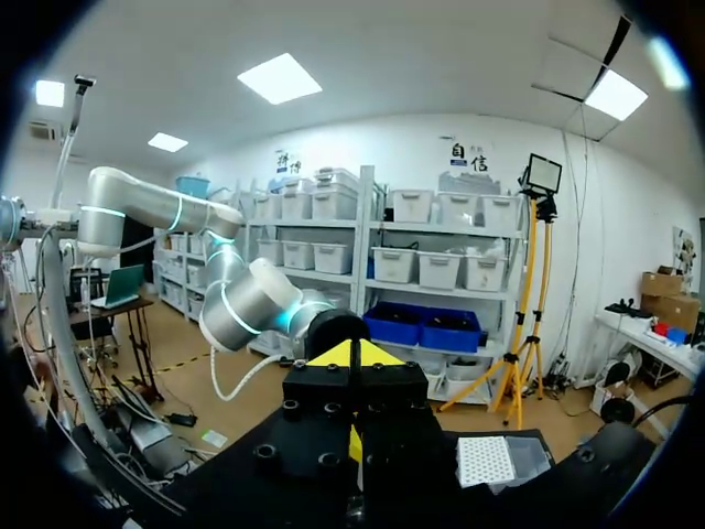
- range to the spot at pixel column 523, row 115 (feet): 5.1
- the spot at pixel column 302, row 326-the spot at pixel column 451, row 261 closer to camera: spot at pixel column 302, row 326
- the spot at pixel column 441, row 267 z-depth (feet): 4.6
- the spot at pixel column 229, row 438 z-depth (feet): 3.0
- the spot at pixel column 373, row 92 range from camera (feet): 5.9
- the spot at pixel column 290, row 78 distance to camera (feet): 5.0
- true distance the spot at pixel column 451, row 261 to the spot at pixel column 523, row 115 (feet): 5.9
